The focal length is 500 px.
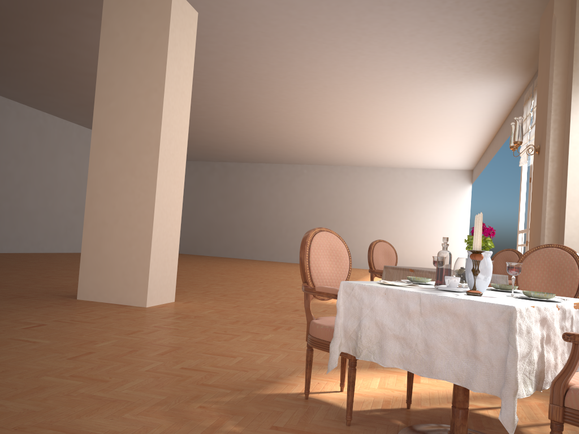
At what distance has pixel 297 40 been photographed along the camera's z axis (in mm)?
7875

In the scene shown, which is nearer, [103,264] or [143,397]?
[143,397]

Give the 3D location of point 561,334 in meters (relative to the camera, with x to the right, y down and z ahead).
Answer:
(1.03, 0.42, 1.89)

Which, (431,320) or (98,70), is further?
(98,70)

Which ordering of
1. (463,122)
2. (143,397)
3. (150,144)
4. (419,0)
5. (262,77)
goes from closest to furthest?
1. (143,397)
2. (150,144)
3. (419,0)
4. (262,77)
5. (463,122)

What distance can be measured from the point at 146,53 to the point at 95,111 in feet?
2.94

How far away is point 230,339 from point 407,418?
1.95 metres

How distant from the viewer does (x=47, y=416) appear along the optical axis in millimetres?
2182

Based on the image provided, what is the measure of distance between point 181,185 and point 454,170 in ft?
48.6

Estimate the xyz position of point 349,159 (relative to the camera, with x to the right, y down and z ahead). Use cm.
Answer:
(218, -232, 1833)

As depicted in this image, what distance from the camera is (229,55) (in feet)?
28.7

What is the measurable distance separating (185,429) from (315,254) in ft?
3.62

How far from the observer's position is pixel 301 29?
24.5 ft

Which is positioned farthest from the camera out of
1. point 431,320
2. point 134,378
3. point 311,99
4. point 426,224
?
point 426,224

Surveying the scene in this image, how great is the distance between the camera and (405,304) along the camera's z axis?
6.39 ft

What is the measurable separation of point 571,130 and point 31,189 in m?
13.5

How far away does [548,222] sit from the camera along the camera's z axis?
4.76 meters

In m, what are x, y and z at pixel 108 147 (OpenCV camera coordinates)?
(-2.08, -0.87, 5.75)

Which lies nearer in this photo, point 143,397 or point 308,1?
point 143,397

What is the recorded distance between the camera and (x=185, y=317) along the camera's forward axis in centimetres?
502

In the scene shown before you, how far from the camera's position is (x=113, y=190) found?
18.7 feet

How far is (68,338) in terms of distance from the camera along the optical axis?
373cm

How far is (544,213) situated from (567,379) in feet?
11.7
